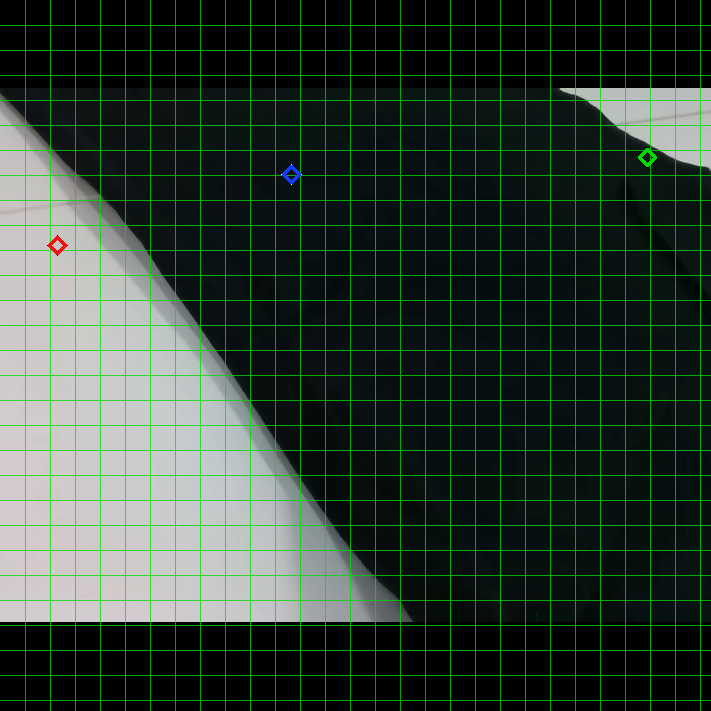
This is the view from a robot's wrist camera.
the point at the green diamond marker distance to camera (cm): 57.5
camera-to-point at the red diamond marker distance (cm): 34.1
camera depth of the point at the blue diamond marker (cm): 44.3
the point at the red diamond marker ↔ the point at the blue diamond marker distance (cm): 16.2
